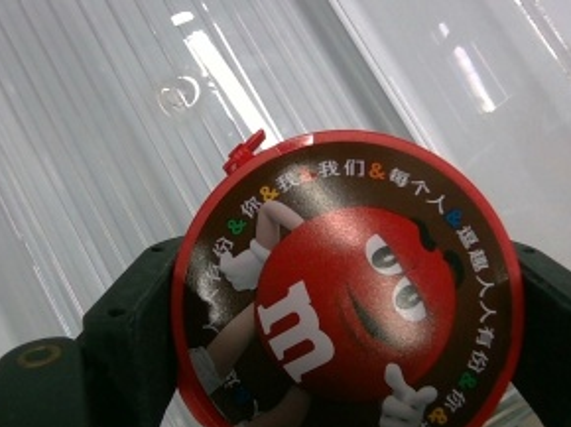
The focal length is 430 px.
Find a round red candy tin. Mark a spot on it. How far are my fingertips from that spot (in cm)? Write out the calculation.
Where the fingertips would meet: at (332, 260), depth ≈ 11.2 cm
Round red candy tin: at (347, 290), depth ≈ 6.7 cm
Forward = object depth − fingertip depth = 6.7 − 11.2 = -4.5 cm
Right of the fingertips ≈ -0.1 cm
Down from the fingertips ≈ 0.2 cm
Straight-line distance = √(forward² + right² + down²) = √((-4.5)² + (-0.1)² + 0.2²) = 4.5 cm
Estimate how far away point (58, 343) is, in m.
0.064
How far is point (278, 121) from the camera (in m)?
0.167
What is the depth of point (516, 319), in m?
0.069
